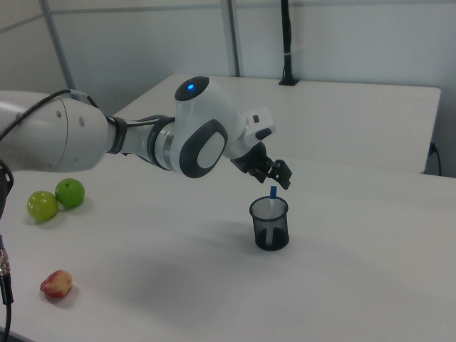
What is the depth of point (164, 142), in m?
0.781
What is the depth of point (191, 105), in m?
0.752
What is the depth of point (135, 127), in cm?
80.0
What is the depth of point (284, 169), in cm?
92.0
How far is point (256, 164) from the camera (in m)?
0.904
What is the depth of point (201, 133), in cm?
75.7
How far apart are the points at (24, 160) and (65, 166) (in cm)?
5.5
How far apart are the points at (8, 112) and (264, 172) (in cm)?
53.9
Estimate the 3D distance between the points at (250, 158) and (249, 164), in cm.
1.6
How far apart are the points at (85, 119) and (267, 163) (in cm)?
43.1
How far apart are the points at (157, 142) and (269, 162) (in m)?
0.254
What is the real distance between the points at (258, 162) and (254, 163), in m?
0.010
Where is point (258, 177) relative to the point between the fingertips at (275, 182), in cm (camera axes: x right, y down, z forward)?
-4.0, -1.2, 0.5
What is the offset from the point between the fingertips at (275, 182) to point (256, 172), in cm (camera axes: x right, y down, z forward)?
-4.5, -2.3, -0.3
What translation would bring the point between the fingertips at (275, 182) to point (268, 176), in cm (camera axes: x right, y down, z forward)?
-2.4, -1.6, -7.2
